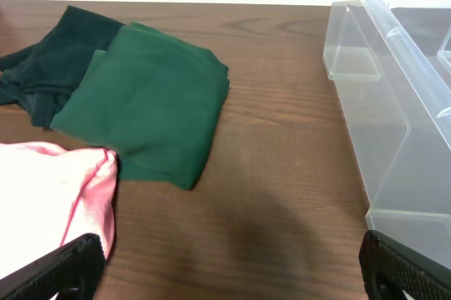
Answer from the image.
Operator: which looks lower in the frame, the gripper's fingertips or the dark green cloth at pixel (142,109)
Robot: The gripper's fingertips are lower in the frame.
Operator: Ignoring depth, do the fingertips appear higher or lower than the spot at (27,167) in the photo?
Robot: The fingertips are lower in the photo.
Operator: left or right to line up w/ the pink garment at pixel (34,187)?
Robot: The answer is left.
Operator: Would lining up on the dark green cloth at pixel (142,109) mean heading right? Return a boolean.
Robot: False
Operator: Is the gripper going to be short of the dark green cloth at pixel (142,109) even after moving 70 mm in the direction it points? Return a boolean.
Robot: True
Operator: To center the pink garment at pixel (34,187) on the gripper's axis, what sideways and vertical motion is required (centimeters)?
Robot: Go 14.2 cm left and 4.1 cm down.
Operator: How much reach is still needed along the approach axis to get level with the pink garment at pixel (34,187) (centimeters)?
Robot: Around 9.7 cm forward.
